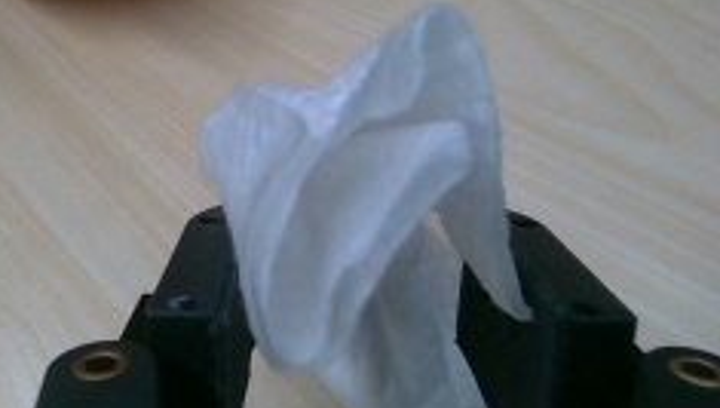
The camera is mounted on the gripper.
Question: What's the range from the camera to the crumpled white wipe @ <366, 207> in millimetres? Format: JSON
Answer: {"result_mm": 75}

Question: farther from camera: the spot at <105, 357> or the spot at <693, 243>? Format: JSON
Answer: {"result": "spot at <693, 243>"}

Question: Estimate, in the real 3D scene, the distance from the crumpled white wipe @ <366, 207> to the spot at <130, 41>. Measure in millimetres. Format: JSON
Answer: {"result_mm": 180}

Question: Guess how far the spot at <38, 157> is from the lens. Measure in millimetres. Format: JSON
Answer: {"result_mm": 199}

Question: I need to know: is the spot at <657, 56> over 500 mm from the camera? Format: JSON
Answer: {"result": false}

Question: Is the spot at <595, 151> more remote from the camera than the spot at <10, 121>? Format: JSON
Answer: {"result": false}

